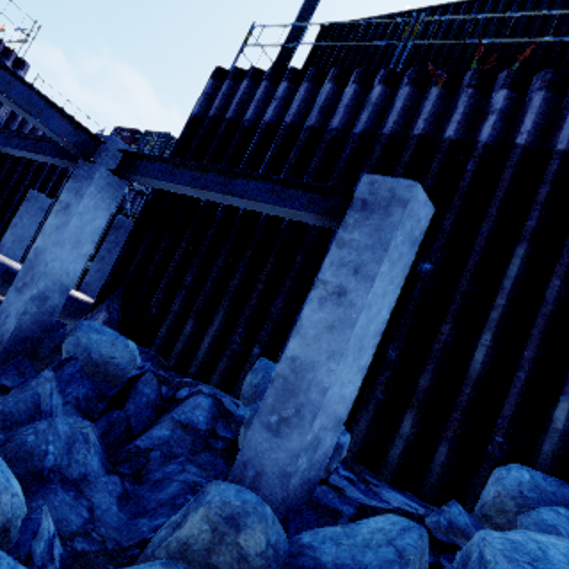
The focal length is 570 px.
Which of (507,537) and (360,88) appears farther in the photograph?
(360,88)

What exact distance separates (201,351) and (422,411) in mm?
3645

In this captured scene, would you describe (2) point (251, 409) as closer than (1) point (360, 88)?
Yes

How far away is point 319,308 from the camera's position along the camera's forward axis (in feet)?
19.1

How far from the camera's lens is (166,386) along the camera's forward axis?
7.84 m

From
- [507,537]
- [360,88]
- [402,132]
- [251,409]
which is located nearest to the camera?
[507,537]

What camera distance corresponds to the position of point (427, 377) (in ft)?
24.9

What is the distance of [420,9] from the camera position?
38.9 ft

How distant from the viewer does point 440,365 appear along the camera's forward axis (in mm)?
7612

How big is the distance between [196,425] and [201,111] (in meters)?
7.40

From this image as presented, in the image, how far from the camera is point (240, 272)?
31.5 feet

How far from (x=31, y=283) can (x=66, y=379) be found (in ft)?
5.94

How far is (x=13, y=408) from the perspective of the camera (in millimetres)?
5829

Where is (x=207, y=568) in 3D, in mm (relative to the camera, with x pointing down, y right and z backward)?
(2064, -592, -4225)

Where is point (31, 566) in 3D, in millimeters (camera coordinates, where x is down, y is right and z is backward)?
(1714, -1559, -3393)

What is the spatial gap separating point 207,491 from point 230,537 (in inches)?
14.8

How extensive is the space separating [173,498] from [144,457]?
3.34ft

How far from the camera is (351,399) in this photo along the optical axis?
5.90 meters

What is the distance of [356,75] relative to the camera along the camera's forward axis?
32.8 ft

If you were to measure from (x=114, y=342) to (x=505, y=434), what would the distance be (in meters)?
5.06

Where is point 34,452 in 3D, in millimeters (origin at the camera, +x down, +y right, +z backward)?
(1518, -2284, -5001)

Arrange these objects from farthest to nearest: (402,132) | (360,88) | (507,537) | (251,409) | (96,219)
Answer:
1. (360,88)
2. (402,132)
3. (96,219)
4. (251,409)
5. (507,537)

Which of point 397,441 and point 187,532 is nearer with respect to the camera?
point 187,532
